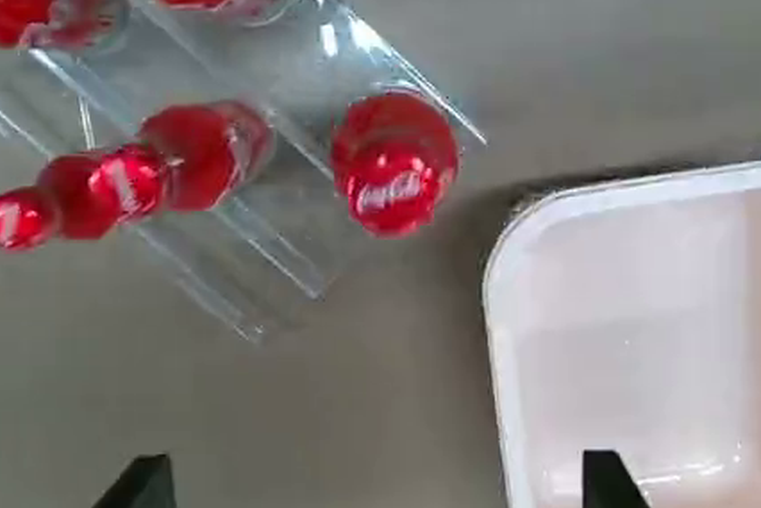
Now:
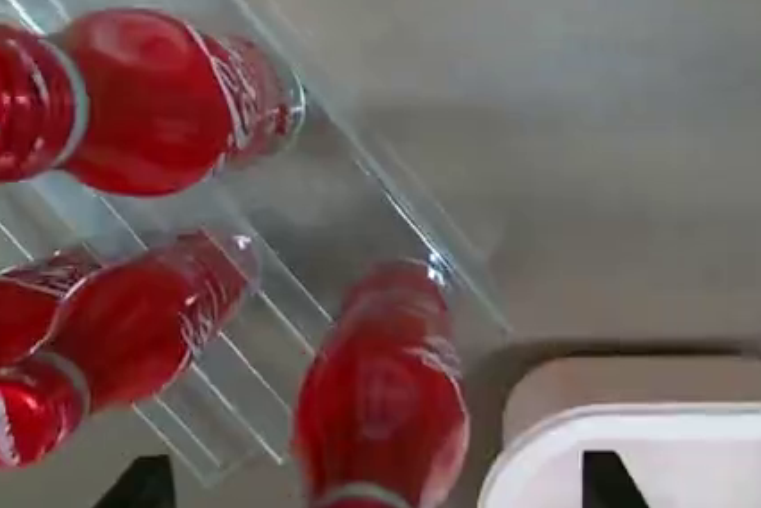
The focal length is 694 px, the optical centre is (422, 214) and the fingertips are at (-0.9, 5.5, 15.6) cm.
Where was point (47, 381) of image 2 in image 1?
[153, 155]
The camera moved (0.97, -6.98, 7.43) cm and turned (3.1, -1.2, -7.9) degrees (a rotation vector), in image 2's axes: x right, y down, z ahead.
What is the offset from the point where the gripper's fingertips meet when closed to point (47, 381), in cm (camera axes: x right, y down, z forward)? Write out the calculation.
Same point in image 1: (153, 155)
Lens distortion: small
Corrected for the turn = (153, 155) rotated by (-3.1, 1.2, 7.9) degrees = (179, 158)
Parallax in y = 158 - 381 = -223 px
Pixels from centre = 158 - 214 = -56 px
Depth = (focal length * move down - pixels from centre * move ahead) / parallax = (694 * (-6.98) - (-56) * 7.43) / (-223) = (-4844.12 - (-416.08)) / (-223) = -4428.04 / (-223) = 19.9 cm
Right of the camera = (x - centre x) * depth / focal length = (47 - 422) * 19.9 / 694 = -10.8 cm
Down from the camera = (y - centre y) * depth / focal length = (381 - 214) * 19.9 / 694 = 4.8 cm
Offset = (right, down, depth) - fingertips = (-10.8, 4.8, 19.9) - (-0.9, 5.5, 15.6) = (-9.9, -0.7, 4.3) cm
Between the fingers? no
